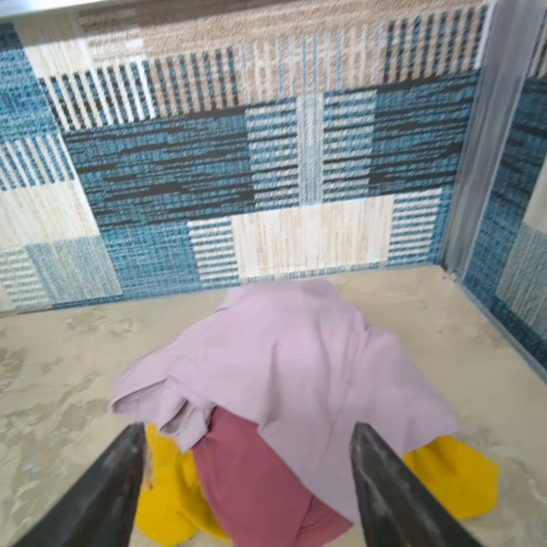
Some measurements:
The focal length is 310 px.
Where the dusty-pink cloth at <266, 509> currently is, that's where the yellow cloth at <461, 477> should go; what's the move in the camera's left/right, up/down and forward/back directions? Answer in cm. Count left and down and forward as positive.
14.3, 2.4, 0.2
In screen terms, is the pale lilac cloth at <285, 358> up or down from the yellow cloth at <461, 477>?
up
As seen in the frame, on which horizontal side of the pale lilac cloth at <285, 358> are the fingertips?
left
Would going 7 centimeters forward leave the gripper's fingertips short of the pale lilac cloth at <285, 358>?
Yes.
